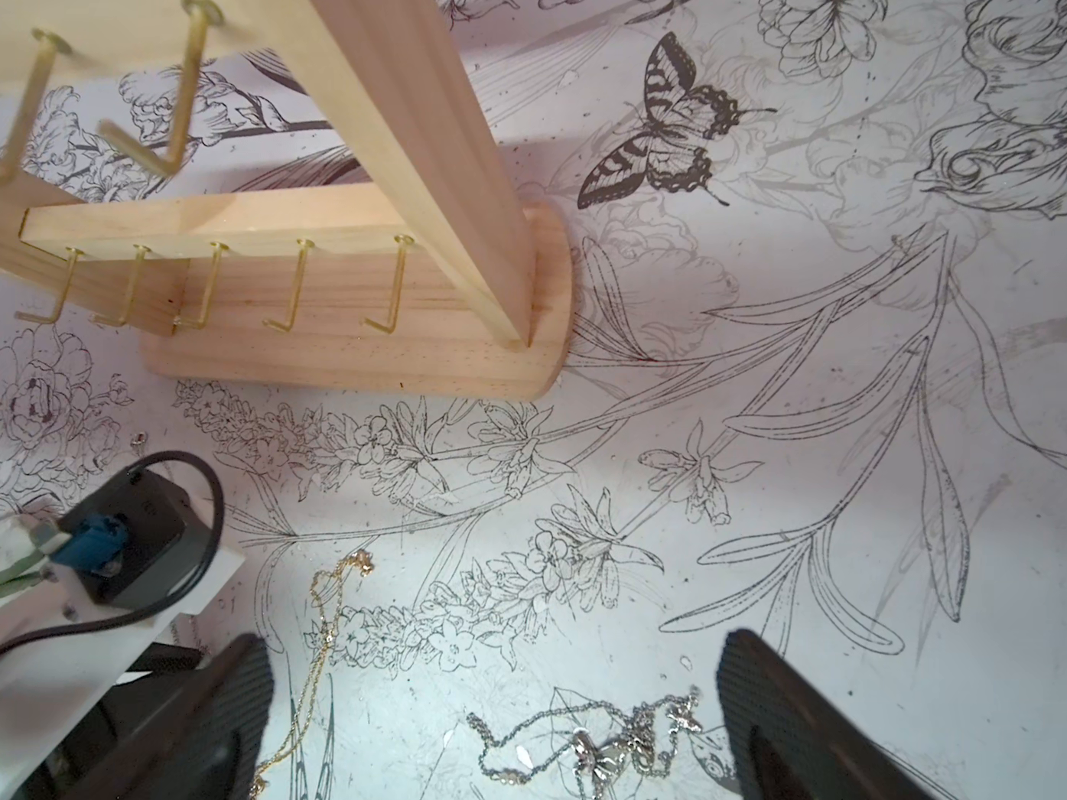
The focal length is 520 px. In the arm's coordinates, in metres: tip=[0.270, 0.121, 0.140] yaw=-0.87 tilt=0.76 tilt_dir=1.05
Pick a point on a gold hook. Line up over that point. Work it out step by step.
Gold hook: at (201, 8)
Going straight down, the gripper lands at: (591, 576)
Offset right in the picture ≈ -0.043 m
Offset up in the picture ≈ 0.108 m
Picture right, in the arm's axes = (cos(yaw), sin(yaw)) = (cos(-0.87), sin(-0.87)) = (0.645, -0.764)
Picture up, in the arm's axes = (-sin(yaw), cos(yaw)) = (0.764, 0.645)
Move = offset right · picture right + offset up · picture up = -0.043 · (0.645, -0.764) + 0.108 · (0.764, 0.645) = (0.055, 0.103) m
Target = tip + move = (0.270, 0.121) + (0.055, 0.103) = (0.325, 0.224) m
Distance to move = √(0.055² + 0.103²) = 0.117 m
Lined up before moving (within 0.02 m)? 0.117 ≥ 0.02, so no
